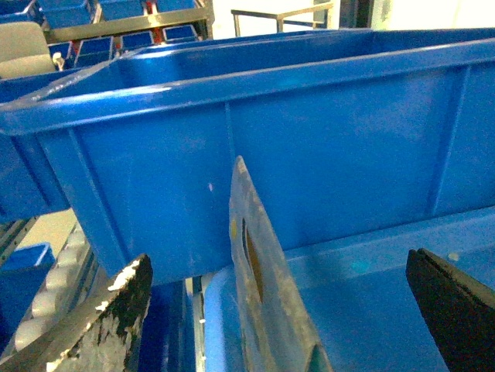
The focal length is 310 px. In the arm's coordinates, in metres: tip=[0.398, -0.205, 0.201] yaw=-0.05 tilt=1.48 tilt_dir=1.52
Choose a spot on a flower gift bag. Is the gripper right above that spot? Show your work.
Flower gift bag: at (258, 264)
Going straight down, the gripper lands at: (281, 263)
Offset right in the image ≈ -0.008 m
Offset up in the image ≈ 0.013 m
Image right, in the arm's axes = (cos(yaw), sin(yaw)) = (cos(-0.05), sin(-0.05)) = (0.999, -0.050)
Image up, in the arm's axes = (-sin(yaw), cos(yaw)) = (0.050, 0.999)
Move = offset right · image right + offset up · image up = -0.008 · (0.999, -0.050) + 0.013 · (0.050, 0.999) = (-0.007, 0.013) m
Target = tip + move = (0.398, -0.205) + (-0.007, 0.013) = (0.391, -0.192) m
Distance to move = √((-0.007)² + 0.013²) = 0.015 m
Lined up (within 0.02 m)? 0.015 < 0.02, so yes
